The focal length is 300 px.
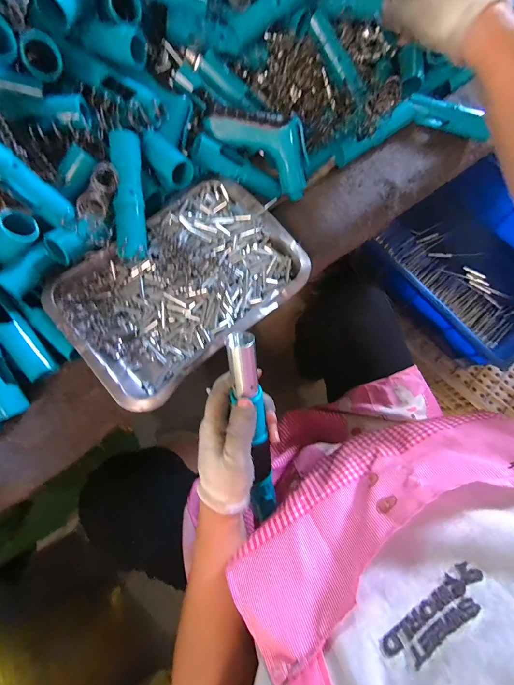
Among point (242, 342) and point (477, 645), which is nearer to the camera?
point (477, 645)

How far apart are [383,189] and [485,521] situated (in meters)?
0.378

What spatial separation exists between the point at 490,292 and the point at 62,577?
3.754 feet

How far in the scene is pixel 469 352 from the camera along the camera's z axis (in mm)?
606

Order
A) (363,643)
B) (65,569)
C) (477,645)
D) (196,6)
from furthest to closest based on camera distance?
(65,569)
(196,6)
(363,643)
(477,645)

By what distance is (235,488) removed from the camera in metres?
0.269

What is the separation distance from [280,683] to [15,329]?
14.39 inches

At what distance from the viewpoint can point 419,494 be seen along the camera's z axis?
207 mm

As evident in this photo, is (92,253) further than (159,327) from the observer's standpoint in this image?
No

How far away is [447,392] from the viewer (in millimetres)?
721

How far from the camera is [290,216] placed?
0.392m

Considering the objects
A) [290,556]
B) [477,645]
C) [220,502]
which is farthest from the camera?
[220,502]

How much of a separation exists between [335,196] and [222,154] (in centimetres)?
15.4

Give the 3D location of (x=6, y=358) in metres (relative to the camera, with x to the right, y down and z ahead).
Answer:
(-0.251, 0.016, 0.305)

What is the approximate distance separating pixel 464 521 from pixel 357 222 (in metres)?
0.341

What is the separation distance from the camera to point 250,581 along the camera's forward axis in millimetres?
239

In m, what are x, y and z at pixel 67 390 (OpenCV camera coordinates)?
(-0.204, 0.051, 0.328)

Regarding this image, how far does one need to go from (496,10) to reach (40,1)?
40.9cm

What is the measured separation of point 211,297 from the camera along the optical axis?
335mm

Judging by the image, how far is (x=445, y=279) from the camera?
2.324 ft

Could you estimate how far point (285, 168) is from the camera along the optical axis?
37.3 centimetres

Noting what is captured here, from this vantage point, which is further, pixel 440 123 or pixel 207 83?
pixel 440 123

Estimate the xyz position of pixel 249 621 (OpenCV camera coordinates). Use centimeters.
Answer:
(-0.5, 20.3, 22.1)
